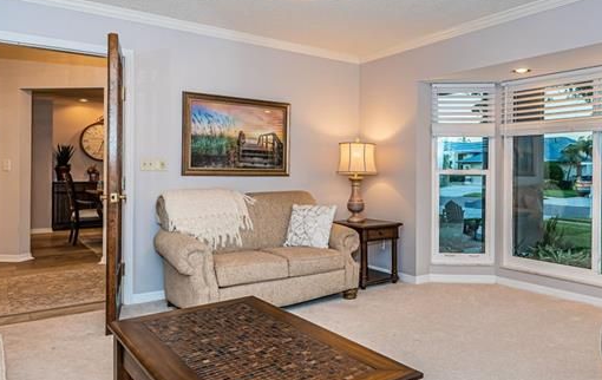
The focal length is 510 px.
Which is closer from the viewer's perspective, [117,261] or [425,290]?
[117,261]

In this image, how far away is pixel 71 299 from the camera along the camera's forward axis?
462cm

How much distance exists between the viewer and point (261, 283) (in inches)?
156

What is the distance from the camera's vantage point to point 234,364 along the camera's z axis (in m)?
1.67

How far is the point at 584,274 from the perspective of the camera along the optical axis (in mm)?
4111

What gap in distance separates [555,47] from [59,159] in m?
8.43

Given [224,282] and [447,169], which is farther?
[447,169]

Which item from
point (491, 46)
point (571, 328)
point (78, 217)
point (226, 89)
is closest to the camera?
point (571, 328)

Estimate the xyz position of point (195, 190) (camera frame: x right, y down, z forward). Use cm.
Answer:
(-86, 3, 465)

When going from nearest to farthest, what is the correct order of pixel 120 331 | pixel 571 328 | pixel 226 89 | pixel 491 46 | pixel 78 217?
pixel 120 331, pixel 571 328, pixel 491 46, pixel 226 89, pixel 78 217

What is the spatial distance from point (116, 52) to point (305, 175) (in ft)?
7.45

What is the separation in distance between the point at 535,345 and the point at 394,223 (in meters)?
2.22

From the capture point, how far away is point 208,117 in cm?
493

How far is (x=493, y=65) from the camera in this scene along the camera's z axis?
424 centimetres

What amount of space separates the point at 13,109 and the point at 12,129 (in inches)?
9.5

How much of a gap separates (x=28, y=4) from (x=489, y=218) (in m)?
4.22

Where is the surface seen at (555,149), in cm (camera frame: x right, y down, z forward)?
(236, -38, 446)

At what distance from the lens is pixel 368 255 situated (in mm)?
5463

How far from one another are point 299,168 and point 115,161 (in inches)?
85.0

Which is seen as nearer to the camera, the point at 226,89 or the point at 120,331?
the point at 120,331

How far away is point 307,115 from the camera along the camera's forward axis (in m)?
5.47

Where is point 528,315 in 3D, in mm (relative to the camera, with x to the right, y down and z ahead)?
(1763, 971, 3653)

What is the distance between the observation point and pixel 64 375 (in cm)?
289
